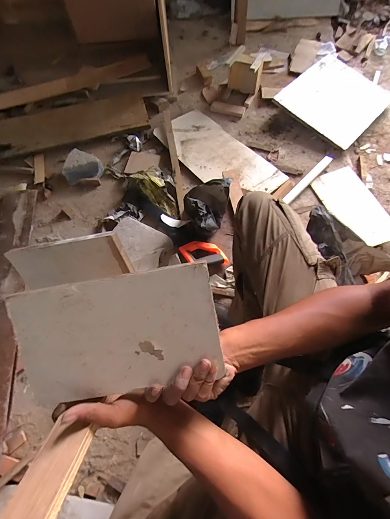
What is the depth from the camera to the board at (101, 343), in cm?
31.3
